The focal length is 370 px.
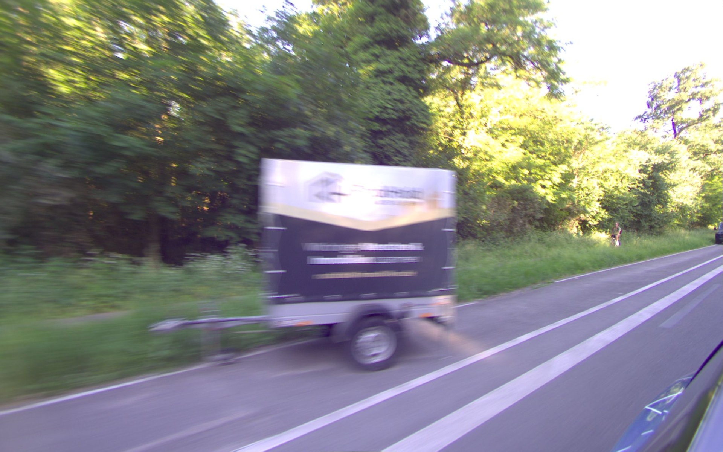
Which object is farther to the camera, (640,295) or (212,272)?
(640,295)

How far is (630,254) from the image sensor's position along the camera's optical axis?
16.5 m

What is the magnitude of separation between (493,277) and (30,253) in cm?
1150

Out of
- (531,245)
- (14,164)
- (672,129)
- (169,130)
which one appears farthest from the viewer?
(672,129)

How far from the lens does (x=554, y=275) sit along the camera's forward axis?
1078 cm

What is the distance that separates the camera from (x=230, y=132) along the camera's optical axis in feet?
29.7

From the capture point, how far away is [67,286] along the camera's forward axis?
6915mm

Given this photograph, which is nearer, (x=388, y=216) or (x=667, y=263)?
(x=388, y=216)

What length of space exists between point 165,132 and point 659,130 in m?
72.7

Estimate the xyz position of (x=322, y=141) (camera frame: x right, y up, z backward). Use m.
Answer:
(-0.97, 2.18, -10.54)

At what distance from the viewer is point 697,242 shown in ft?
91.1

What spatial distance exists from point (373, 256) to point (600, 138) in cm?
2868

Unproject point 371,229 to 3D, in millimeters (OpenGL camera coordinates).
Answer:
(168, -78, -4128)

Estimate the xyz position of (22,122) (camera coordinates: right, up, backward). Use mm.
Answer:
(-6621, 1892, -7400)

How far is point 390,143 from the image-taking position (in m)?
13.6

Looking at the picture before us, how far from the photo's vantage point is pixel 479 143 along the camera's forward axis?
20.6 m

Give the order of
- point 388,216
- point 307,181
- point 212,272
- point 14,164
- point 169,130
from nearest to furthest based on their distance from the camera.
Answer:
point 307,181, point 388,216, point 212,272, point 14,164, point 169,130

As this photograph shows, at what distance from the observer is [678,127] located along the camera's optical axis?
57.8 metres

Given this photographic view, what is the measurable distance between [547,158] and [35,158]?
84.2 feet

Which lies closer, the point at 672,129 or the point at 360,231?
the point at 360,231

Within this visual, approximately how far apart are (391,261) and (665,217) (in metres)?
48.5

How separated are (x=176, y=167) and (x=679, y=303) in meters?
11.0

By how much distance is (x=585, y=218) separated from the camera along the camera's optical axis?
90.7 feet
